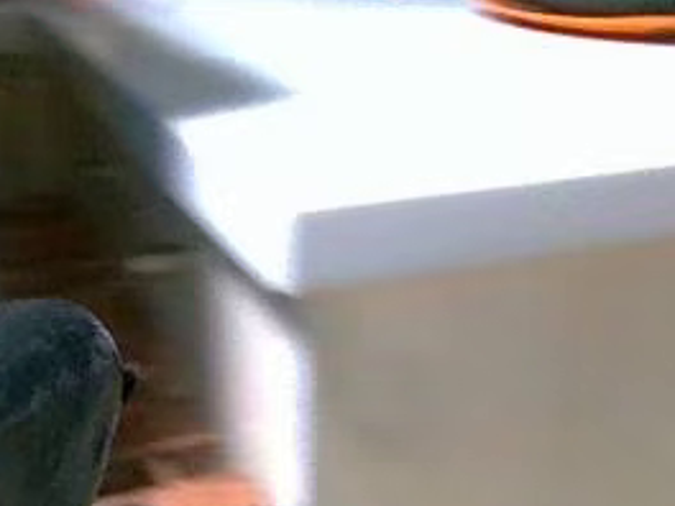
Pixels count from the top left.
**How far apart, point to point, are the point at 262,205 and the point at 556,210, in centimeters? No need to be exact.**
It comes to 12 centimeters.

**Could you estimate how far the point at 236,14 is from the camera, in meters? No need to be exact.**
Maybe 0.82 meters.

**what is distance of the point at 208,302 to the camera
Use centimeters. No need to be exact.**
Maybe 46 centimeters.

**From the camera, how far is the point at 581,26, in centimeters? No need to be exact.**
Estimated at 76 centimeters.

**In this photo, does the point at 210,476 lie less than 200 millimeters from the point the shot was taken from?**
No

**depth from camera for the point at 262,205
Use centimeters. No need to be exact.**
Estimated at 39 centimeters.

